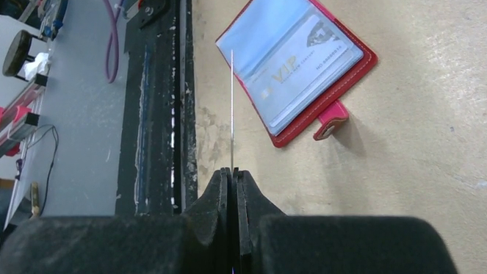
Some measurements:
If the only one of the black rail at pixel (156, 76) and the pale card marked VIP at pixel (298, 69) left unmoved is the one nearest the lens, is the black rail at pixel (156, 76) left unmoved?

no

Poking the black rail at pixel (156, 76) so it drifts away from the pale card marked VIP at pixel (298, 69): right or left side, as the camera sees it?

right

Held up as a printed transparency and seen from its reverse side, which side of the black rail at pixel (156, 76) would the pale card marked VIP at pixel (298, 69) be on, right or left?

left

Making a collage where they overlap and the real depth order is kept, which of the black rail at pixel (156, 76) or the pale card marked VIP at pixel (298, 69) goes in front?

the pale card marked VIP

